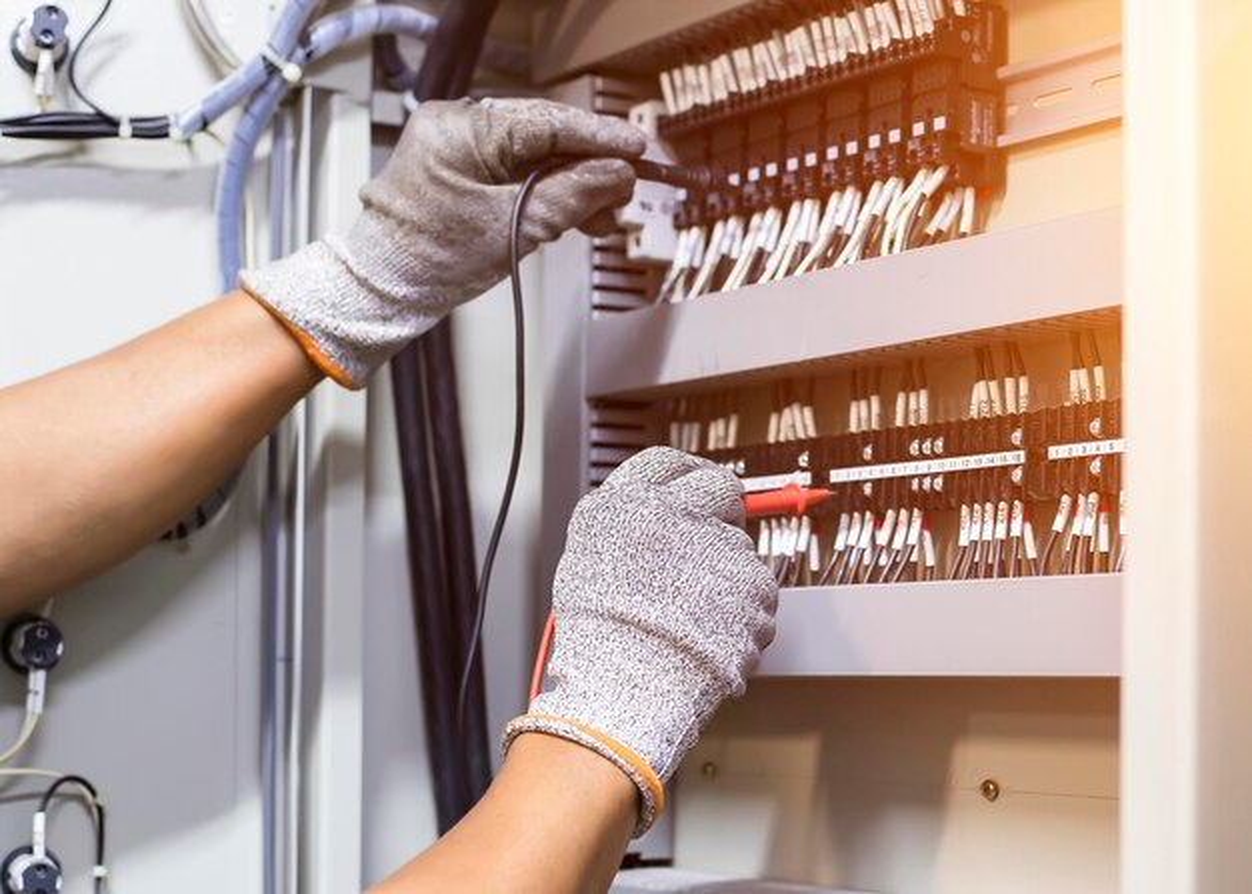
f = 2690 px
> longest dimension the white wire label at (x=927, y=467)
Options: 5 centimetres | 10 centimetres
10 centimetres
> will need to grip the gray knitted glove at (x=445, y=225), how wide is it
Options: 28 centimetres | 9 centimetres | 16 centimetres
9 centimetres
